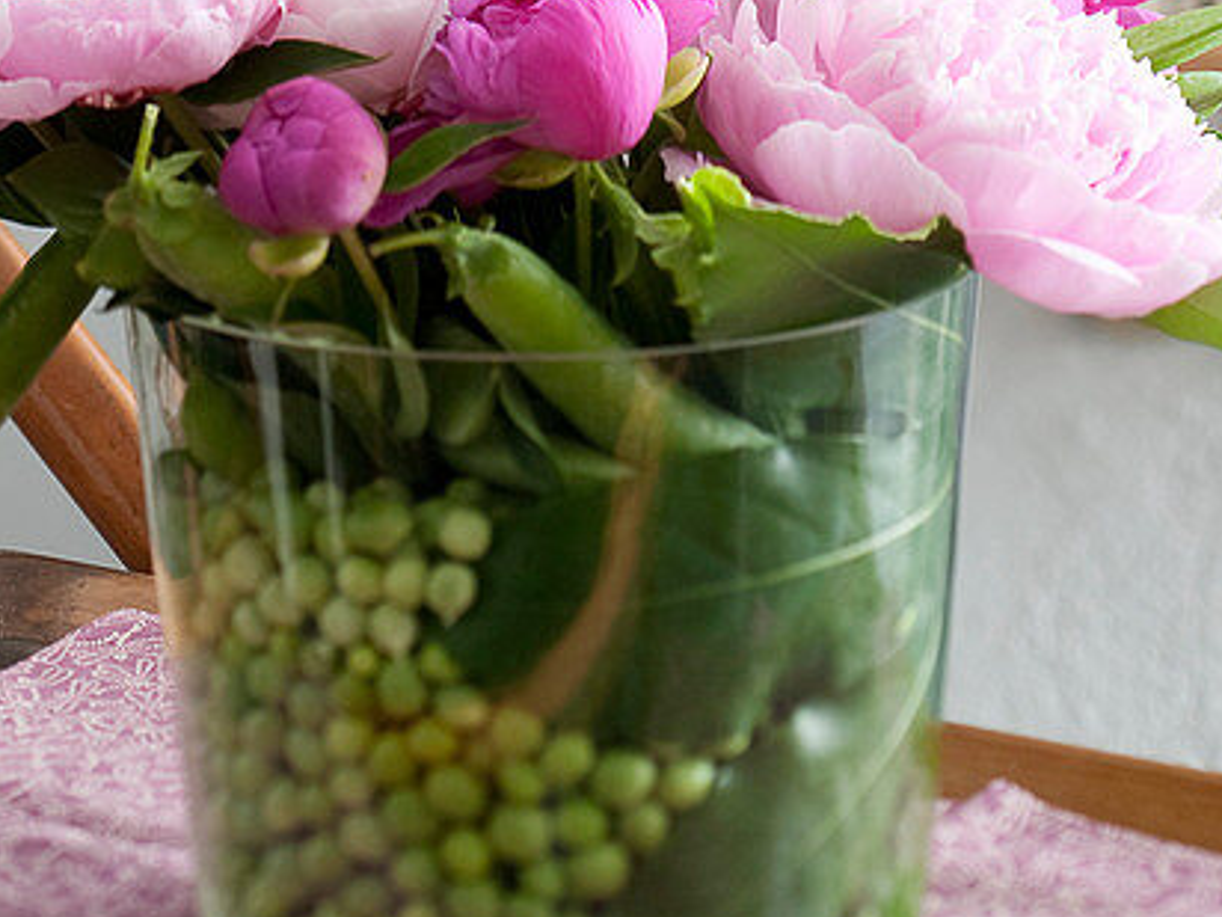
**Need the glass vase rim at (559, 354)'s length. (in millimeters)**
163 millimeters.

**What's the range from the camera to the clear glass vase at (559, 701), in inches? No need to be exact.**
44 inches.

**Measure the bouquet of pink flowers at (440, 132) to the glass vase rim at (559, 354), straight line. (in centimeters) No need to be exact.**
5 centimeters.

